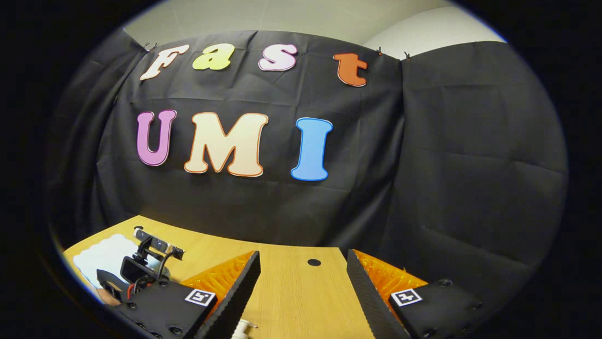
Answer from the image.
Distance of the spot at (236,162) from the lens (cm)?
74.9cm
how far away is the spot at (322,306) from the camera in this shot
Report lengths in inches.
14.0in
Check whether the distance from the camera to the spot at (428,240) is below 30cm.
no
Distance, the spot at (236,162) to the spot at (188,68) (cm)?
75.7cm
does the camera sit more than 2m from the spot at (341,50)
no
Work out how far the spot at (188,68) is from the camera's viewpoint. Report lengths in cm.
71.4cm
